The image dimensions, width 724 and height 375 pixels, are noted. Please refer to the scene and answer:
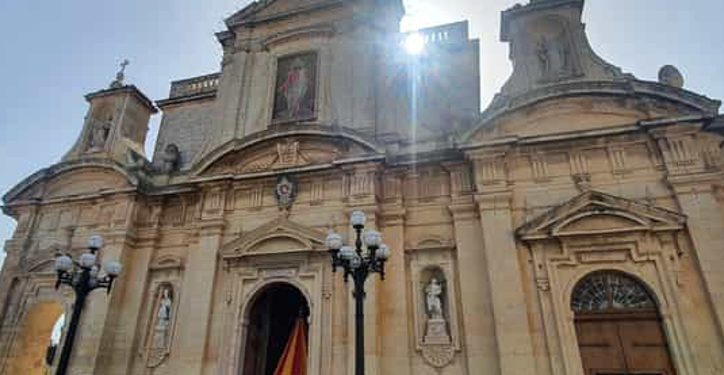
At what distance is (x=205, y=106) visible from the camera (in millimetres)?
17788

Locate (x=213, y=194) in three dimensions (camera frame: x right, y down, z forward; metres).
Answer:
(-4.60, 0.21, 13.72)

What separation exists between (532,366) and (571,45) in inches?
354

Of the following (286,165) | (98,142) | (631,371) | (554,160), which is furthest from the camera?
(98,142)

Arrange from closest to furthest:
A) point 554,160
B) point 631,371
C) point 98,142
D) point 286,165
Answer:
point 631,371 < point 554,160 < point 286,165 < point 98,142

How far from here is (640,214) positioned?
33.1 feet

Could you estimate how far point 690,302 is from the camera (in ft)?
30.7

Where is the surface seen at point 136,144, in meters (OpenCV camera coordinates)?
(-8.75, -1.68, 17.21)

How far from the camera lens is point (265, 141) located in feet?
45.6

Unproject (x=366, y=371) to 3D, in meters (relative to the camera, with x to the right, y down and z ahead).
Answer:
(0.10, 4.28, 10.29)

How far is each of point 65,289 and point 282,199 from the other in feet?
24.4

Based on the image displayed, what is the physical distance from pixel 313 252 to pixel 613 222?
7494 millimetres

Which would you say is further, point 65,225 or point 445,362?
point 65,225

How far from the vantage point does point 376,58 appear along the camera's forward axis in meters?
15.0

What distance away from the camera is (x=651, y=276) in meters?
9.81

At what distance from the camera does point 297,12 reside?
16.4 metres

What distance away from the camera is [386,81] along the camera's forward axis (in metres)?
14.5

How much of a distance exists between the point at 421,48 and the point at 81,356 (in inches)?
543

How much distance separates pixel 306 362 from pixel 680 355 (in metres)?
8.67

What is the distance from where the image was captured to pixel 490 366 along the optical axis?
9825mm

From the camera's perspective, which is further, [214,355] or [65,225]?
[65,225]

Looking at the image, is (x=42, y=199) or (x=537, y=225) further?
(x=42, y=199)

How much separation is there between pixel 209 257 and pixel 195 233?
1.17 meters
